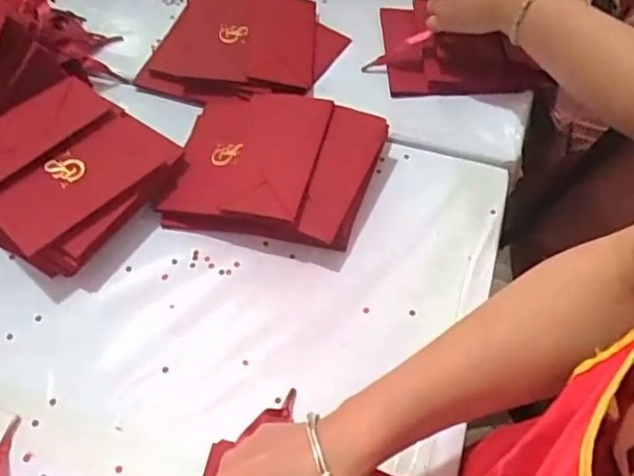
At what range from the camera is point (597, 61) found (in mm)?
502

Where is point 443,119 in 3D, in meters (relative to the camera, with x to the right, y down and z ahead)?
(0.130, -0.121, 0.603)

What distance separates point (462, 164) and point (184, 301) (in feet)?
0.962

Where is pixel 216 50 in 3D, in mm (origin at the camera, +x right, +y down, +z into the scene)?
(-108, -202, 636)

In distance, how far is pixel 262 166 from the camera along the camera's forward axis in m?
0.521

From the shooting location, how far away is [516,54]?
576 mm

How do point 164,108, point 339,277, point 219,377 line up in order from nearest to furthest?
point 219,377 < point 339,277 < point 164,108

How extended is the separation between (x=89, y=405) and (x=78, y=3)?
50.6cm

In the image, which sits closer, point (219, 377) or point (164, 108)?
point (219, 377)

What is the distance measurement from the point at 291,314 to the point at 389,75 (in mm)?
298

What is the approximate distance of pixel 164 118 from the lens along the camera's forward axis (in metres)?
0.648

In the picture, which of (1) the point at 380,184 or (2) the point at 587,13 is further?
(1) the point at 380,184

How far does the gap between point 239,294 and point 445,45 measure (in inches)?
12.48

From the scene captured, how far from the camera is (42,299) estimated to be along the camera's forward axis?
0.498m

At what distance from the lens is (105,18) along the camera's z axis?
0.706 m

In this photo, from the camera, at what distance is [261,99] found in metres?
0.586

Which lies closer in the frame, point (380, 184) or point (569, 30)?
point (569, 30)

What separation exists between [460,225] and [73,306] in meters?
0.345

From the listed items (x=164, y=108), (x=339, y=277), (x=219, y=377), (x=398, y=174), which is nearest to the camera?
(x=219, y=377)

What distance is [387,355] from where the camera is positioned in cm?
46.7

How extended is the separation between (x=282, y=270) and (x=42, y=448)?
22.8 cm

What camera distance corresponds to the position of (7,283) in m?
0.508

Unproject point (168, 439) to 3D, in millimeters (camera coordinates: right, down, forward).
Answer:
(-109, 148, 434)
